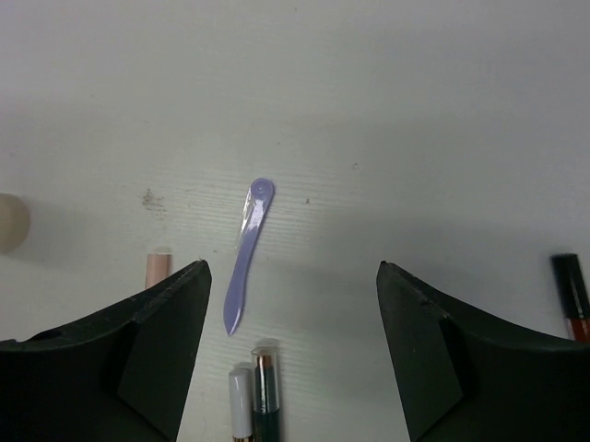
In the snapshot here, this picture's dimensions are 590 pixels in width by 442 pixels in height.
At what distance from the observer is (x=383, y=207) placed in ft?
0.773

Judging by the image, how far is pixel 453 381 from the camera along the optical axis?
0.077m

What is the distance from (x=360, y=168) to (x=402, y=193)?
32 mm

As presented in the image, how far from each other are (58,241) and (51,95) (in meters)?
0.106

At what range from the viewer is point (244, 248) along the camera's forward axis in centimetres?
24.1

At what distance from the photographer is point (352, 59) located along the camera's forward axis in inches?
9.50

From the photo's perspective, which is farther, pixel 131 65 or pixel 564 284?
pixel 131 65

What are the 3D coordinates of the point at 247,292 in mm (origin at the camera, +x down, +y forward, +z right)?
(48, 241, -29)

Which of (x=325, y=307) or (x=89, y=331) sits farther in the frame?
(x=325, y=307)

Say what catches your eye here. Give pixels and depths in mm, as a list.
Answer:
- white-capped stick [240,402]: 230 mm
- dark red stick [572,296]: 218 mm
- lilac stick [245,255]: 241 mm

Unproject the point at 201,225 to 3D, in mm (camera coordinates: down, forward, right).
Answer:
(4, 245, -61)

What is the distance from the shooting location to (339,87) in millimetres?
241

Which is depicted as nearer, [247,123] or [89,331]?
[89,331]

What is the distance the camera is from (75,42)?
25.9cm

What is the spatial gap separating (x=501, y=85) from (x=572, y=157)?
64 millimetres

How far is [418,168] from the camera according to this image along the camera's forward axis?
23.5cm

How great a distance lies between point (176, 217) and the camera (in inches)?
9.72

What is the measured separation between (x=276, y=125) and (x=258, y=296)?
0.115 metres
